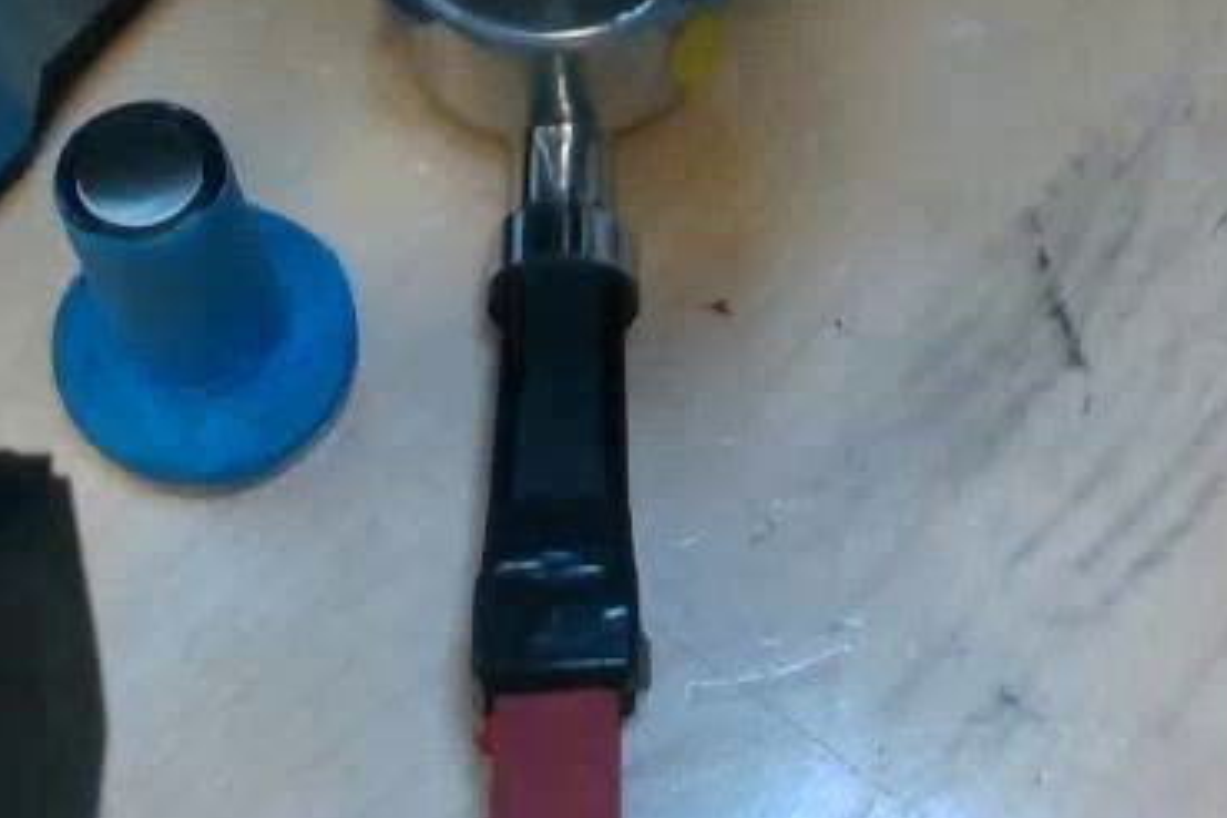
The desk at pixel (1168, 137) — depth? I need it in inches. Estimated at 14.9 inches.
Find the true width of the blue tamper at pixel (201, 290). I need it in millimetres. roughly 48 millimetres
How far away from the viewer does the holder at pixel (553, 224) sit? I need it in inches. Roughly 13.4 inches from the viewpoint.
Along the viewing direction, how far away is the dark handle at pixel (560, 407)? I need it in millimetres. The dark handle at pixel (560, 407) sits about 323 millimetres away.
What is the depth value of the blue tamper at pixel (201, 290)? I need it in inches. 12.0 inches or so.
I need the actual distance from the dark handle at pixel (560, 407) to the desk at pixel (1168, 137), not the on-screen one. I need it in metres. approx 0.132 metres
